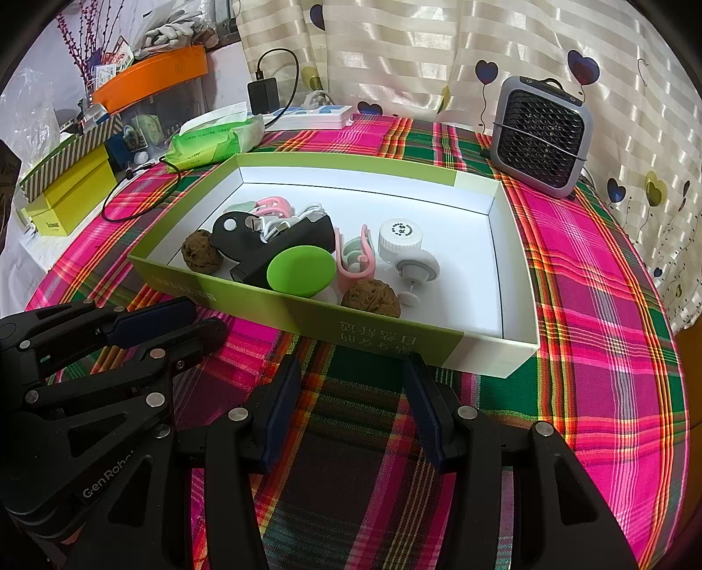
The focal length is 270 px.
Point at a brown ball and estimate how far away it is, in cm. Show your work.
Pixel: (374, 295)
Endpoints: (348, 290), (399, 301)
Size in pixels = √((399 − 348)² + (301 − 290)²) = 52 px
Real size ≈ 2.5 cm
Distance from the camera = focal length × real size ÷ size in pixels = 270 × 2.5 ÷ 52 = 13.0 cm
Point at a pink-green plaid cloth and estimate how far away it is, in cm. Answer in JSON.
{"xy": [352, 495], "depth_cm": 9.0}
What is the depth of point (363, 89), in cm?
38.1
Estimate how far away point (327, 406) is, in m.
0.116
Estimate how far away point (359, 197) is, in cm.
21.7
